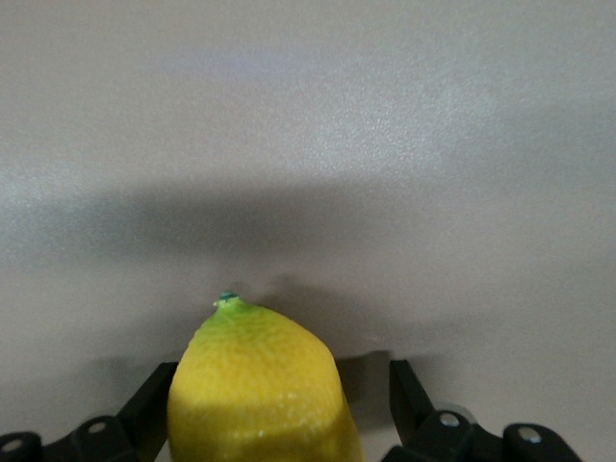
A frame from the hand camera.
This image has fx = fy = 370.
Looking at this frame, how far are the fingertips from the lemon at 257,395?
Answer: 6.2 centimetres away.
